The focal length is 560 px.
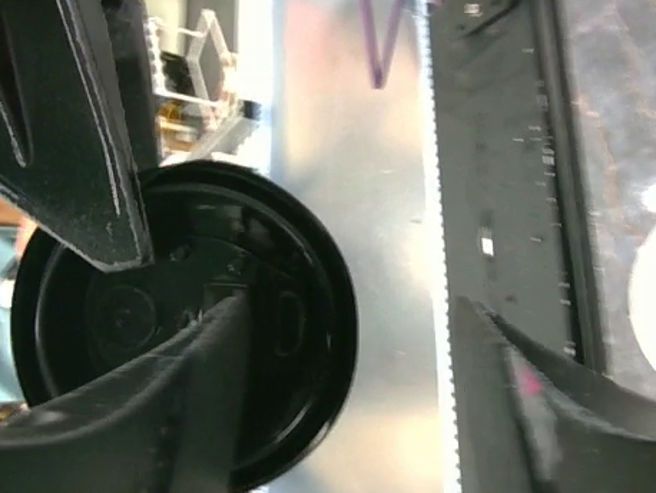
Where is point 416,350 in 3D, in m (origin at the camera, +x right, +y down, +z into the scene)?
(0.079, 0.092, 0.497)

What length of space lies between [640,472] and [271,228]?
4.57 inches

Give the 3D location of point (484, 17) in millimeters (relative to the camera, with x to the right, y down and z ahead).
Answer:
(130, -189, 451)

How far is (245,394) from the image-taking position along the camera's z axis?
5.98 inches

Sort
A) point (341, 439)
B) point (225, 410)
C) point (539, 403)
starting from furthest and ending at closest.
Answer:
point (341, 439) → point (225, 410) → point (539, 403)

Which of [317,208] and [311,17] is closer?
[317,208]

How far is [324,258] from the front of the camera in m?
0.153

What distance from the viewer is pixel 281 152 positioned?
790 millimetres

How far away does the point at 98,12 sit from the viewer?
141 millimetres

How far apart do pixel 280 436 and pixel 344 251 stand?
470mm

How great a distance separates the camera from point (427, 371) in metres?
0.481

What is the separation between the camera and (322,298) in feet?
0.504

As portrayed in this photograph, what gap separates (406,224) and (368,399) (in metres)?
0.175

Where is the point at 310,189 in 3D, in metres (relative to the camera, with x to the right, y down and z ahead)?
(-0.022, -0.071, 0.701)

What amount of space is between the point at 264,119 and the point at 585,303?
1.992ft

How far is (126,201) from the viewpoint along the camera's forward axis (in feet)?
0.454

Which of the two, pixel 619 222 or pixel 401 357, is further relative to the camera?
pixel 401 357

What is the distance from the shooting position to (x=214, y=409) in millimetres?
110

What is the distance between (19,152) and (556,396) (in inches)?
5.07

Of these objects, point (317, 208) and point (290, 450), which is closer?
point (290, 450)

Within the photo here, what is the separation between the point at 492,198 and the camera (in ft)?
1.423

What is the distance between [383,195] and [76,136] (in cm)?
44.5

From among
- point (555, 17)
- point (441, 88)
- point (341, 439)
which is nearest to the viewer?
point (555, 17)
